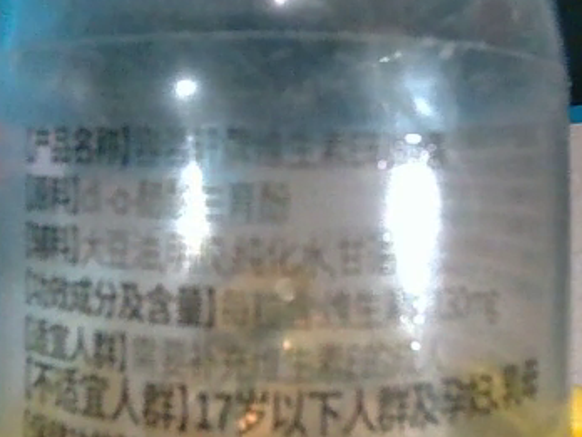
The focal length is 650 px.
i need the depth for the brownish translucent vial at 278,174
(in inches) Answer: 1.9 in
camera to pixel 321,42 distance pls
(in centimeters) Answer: 4.9 cm
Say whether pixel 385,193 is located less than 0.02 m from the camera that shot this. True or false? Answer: false
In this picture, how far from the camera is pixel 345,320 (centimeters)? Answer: 4.8 cm
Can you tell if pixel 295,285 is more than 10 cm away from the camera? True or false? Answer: false
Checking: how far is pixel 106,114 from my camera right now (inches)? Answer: 2.0 in
